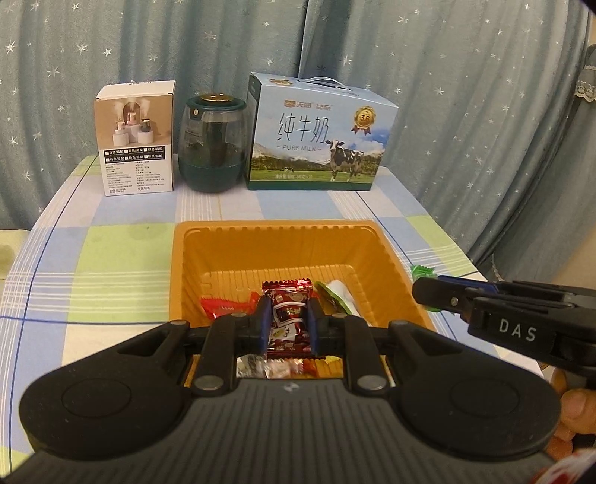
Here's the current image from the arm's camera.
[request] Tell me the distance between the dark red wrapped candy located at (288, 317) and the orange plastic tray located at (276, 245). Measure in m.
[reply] Roughly 0.21 m.
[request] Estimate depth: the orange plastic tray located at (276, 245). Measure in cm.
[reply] Somewhere near 36 cm.
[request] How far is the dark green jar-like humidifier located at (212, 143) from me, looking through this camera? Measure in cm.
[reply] 41 cm from the camera.
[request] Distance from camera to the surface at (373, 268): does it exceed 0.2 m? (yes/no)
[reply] Yes.
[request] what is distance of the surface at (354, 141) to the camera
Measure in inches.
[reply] Close to 20 in.
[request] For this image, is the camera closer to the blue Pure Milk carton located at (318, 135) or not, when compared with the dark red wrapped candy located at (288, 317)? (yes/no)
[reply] No.
